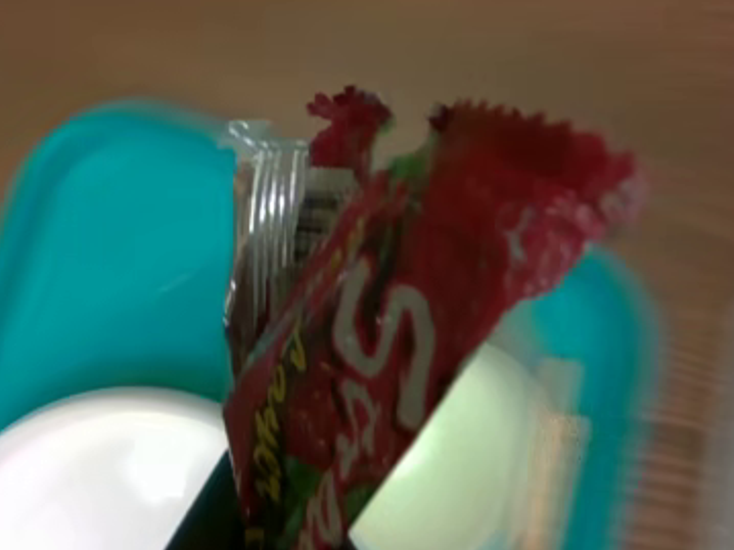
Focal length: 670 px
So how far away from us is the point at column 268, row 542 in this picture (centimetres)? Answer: Approximately 7 cm
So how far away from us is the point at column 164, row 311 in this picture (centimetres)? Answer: Approximately 30 cm
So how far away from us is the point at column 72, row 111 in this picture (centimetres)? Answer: Approximately 31 cm
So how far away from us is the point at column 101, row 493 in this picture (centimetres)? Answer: Approximately 29 cm
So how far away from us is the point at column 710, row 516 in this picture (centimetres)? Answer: Approximately 35 cm
